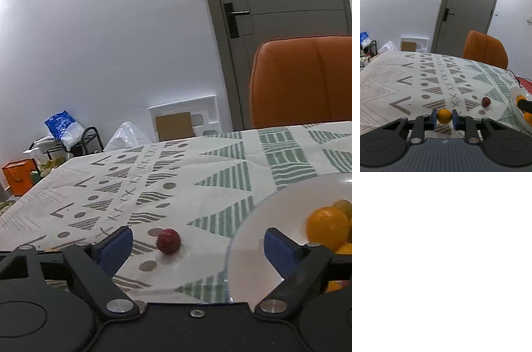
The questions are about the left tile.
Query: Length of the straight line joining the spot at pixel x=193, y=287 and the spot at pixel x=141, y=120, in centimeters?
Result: ~173.1 centimeters
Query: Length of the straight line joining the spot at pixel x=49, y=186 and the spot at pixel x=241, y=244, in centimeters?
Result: ~43.2 centimeters
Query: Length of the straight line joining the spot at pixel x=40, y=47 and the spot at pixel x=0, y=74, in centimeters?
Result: ~60.4 centimeters
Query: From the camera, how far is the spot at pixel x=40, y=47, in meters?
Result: ~1.724 meters
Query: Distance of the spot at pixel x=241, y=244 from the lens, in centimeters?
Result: ~19.4 centimeters
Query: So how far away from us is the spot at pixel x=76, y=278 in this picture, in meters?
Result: ~0.073 meters
